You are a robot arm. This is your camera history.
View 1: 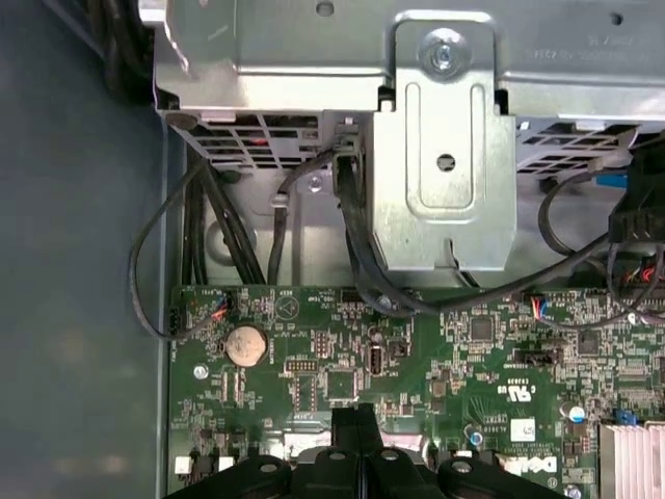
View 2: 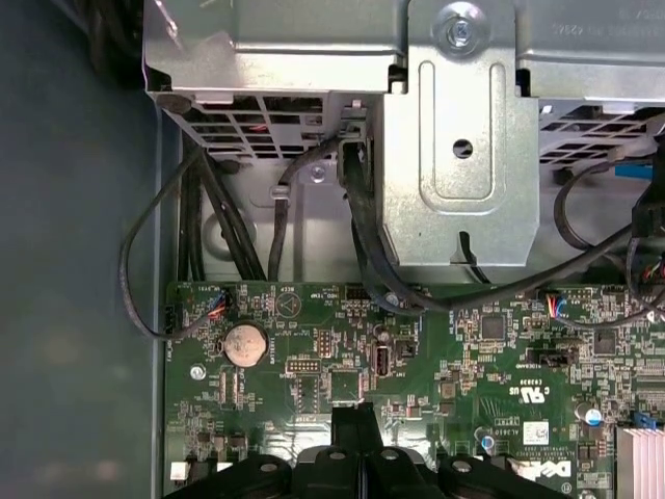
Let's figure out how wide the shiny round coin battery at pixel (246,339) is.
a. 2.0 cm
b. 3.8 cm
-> a
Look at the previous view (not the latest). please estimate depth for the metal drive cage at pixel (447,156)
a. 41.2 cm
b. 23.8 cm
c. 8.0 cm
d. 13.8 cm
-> d
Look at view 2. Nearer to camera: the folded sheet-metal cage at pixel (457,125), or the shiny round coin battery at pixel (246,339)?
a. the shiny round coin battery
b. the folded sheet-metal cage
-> b
